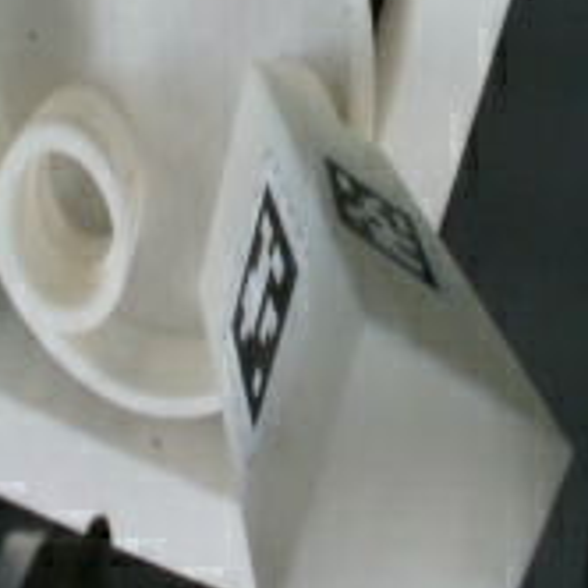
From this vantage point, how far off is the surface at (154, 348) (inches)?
Around 6.6 inches.
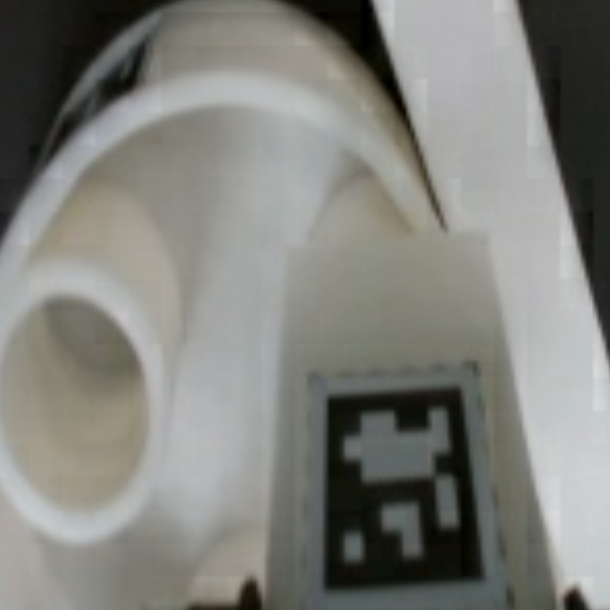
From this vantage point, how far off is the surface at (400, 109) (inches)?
Around 5.1 inches.
